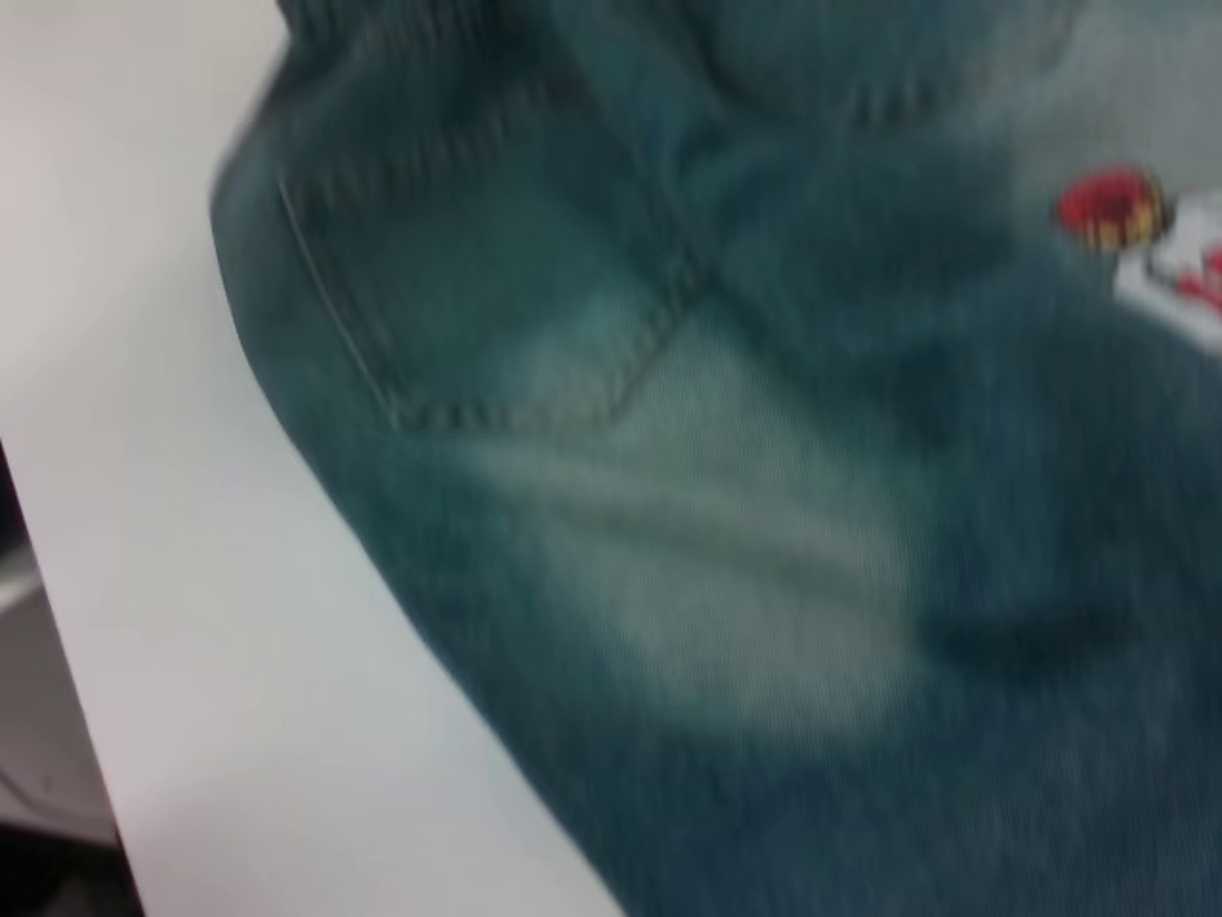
Operator: The back pocket — how wide is it in reality (mm)? Roughly is fine. Format: JSON
Robot: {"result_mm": 108}
Operator: Please tell me the depth of the back pocket as seen from the camera. [mm] Roughly is fine. Format: JSON
Robot: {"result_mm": 366}
